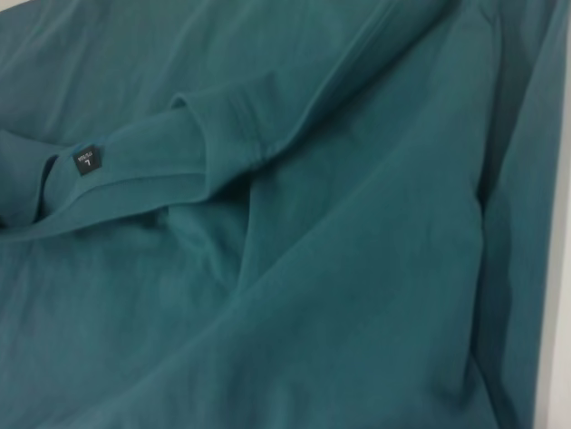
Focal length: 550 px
depth separation the spot at (326, 391) to the spot at (30, 33): 26 centimeters.
spatial distance the spot at (375, 83) to the spot at (128, 242): 16 centimeters.
closer to camera (the spot at (469, 287) vs the spot at (375, 83)): The spot at (469, 287).
camera-to-spot at (128, 242) distance: 31 centimeters.
the spot at (290, 364) camera range: 23 centimeters.
the spot at (487, 306) observed depth: 21 centimeters.
